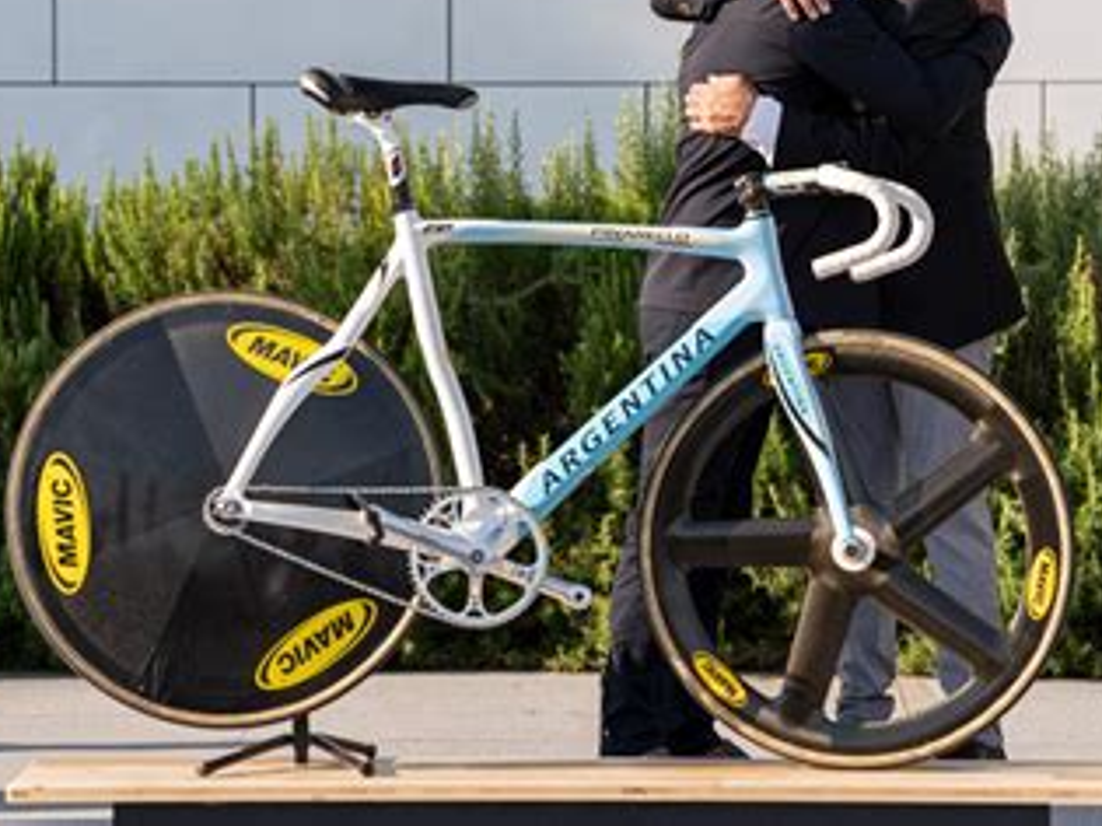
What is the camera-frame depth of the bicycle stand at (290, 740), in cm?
1006.9
